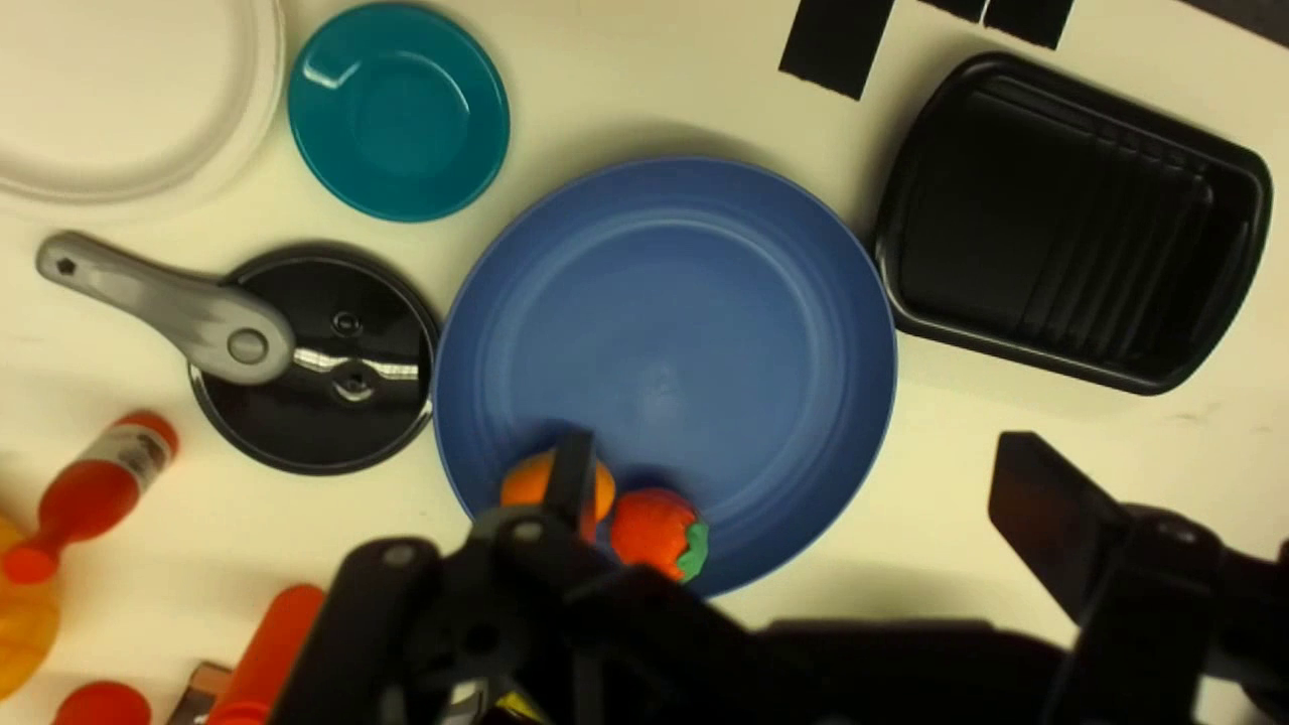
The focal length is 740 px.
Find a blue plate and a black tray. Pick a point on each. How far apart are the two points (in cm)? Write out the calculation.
Blue plate: at (665, 332), depth ≈ 41.1 cm
Black tray: at (1067, 222), depth ≈ 44.6 cm
Difference in the image plane ≈ 25.3 cm
Depth difference = 44.6 - 41.1 = 3.5 cm
Straight-line distance = sqrt(difference in the image plane^2 + depth difference^2) = sqrt(25.3^2 + 3.5^2) = 25.5 cm
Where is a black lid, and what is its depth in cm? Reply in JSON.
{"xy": [312, 403], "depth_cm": 37.6}
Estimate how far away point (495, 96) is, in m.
0.358
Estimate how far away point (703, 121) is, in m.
0.391
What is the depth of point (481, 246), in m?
0.382
